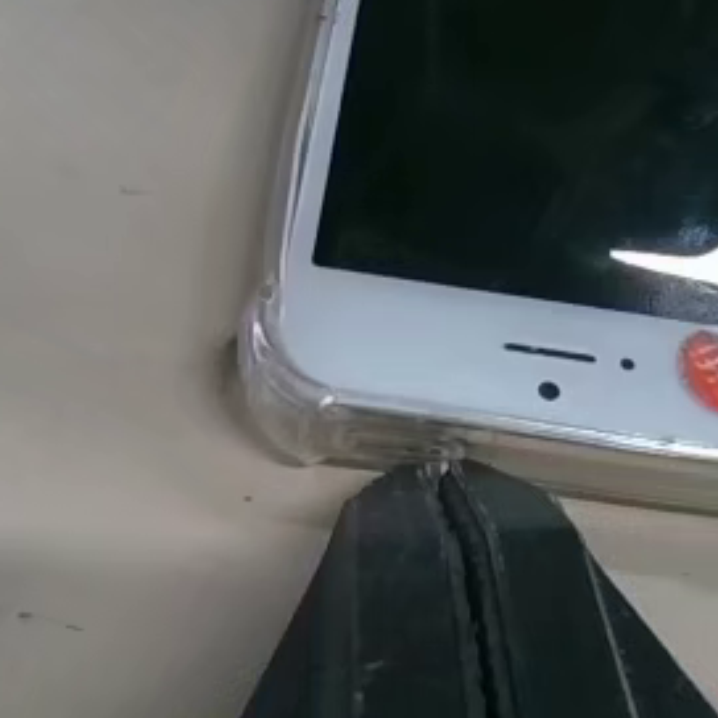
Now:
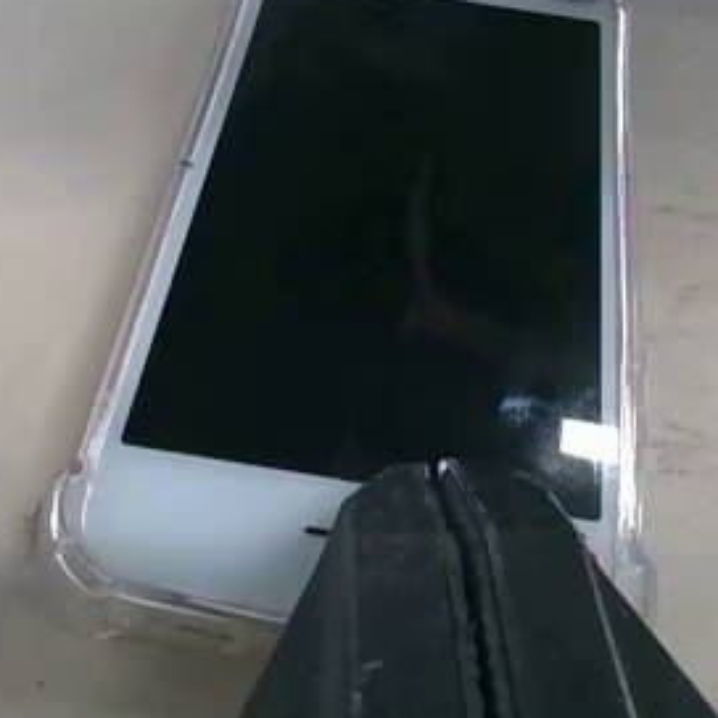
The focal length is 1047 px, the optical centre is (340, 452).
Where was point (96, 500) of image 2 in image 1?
[292, 320]
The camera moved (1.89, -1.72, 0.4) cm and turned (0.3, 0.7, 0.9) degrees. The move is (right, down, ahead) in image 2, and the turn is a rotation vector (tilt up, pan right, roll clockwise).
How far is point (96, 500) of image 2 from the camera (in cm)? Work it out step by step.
Match in image 1: (292, 320)
Lens distortion: small
With the camera's turn undone = (292, 320) rotated by (-0.3, -0.7, -0.9) degrees = (277, 326)
Parallax in x = 277 - 96 = 181 px
Pixels from centre = 277 - 340 = -63 px
Depth = (focal length × move right - pixels from centre × move ahead) / parallax = (1047 × 1.89 - (-63) × 0.4) / 181 = (1978.83 - (-25.2)) / 181 = 2004.03 / 181 = 11.1 cm
